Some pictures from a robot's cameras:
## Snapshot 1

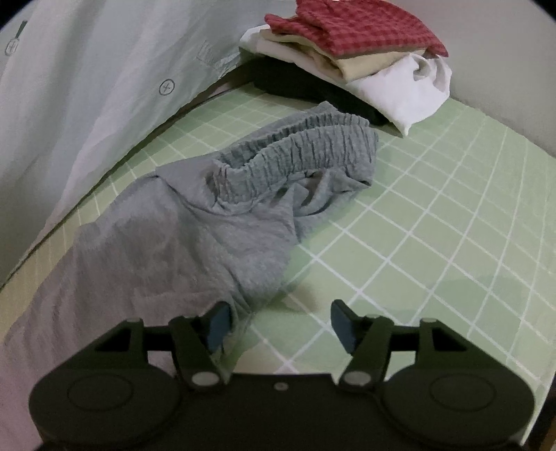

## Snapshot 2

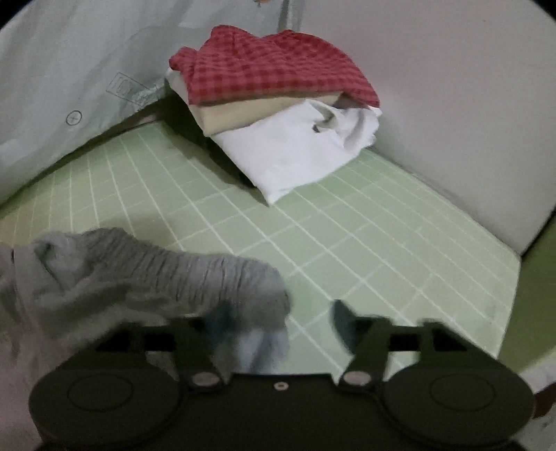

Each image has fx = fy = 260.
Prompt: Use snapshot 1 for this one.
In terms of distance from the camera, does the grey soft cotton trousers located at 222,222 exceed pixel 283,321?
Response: Yes.

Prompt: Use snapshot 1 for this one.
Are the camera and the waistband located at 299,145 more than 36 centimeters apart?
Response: No.

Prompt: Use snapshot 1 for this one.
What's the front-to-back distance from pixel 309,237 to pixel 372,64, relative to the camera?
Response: 3.5 centimeters.

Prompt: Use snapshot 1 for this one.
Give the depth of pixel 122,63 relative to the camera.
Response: 23.0 centimeters.

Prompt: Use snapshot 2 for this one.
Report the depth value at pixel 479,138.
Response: 26.1 centimeters.

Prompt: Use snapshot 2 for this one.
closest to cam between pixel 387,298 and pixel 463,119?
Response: Pixel 387,298.

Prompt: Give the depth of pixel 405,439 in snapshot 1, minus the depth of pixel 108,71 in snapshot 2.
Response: -22.3 centimeters.

